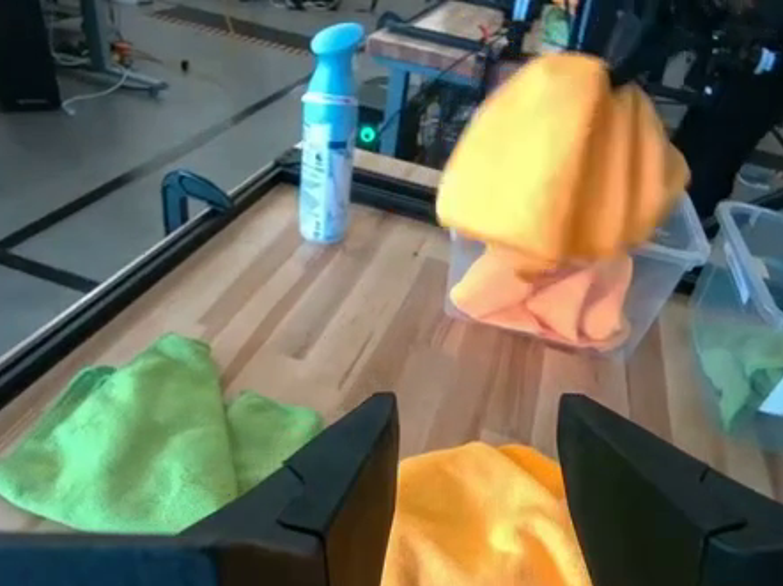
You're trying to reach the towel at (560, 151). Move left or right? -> Right
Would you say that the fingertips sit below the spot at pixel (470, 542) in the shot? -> No
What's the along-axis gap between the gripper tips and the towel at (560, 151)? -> 34.4 cm
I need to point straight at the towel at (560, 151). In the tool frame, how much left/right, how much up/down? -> Right: 8.3 cm and up: 3.1 cm
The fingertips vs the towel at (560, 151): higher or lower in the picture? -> Lower
